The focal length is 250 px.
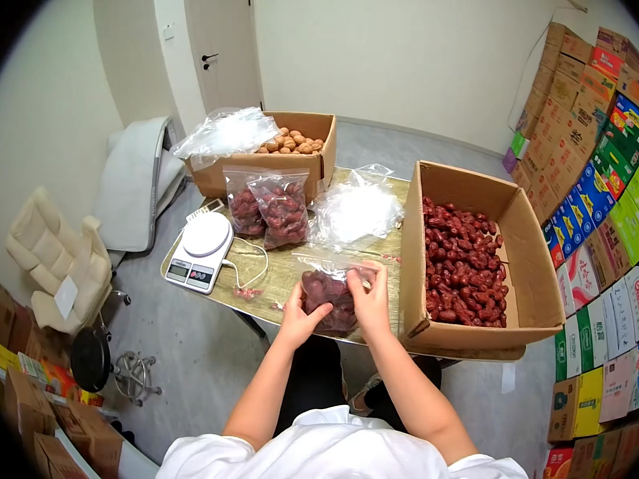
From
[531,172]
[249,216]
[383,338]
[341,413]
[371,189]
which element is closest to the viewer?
[383,338]

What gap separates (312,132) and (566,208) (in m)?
1.806

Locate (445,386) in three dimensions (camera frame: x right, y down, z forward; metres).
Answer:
(0.611, 0.733, 0.934)

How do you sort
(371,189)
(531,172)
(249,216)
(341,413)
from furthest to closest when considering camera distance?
(531,172), (371,189), (249,216), (341,413)

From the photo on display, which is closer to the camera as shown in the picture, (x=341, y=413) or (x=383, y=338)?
(x=383, y=338)

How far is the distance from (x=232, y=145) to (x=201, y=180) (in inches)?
5.61

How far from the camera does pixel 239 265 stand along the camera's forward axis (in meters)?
0.584

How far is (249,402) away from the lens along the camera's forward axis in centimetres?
34.2

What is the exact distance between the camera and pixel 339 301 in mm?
423

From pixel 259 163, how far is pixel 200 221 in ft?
0.825

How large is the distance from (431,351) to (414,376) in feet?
0.511

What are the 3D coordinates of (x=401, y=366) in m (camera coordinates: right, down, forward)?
(0.120, 0.191, 0.318)

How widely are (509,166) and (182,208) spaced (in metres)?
3.252

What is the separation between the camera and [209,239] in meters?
0.591

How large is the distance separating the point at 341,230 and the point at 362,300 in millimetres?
265

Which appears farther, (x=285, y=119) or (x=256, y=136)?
(x=285, y=119)

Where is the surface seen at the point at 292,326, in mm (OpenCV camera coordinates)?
(-48, 148, 401)

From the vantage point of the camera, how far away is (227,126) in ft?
2.127

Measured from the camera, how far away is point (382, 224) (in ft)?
1.929

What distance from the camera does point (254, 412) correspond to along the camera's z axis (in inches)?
13.05

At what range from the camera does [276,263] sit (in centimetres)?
58.7

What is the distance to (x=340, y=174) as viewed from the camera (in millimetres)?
771
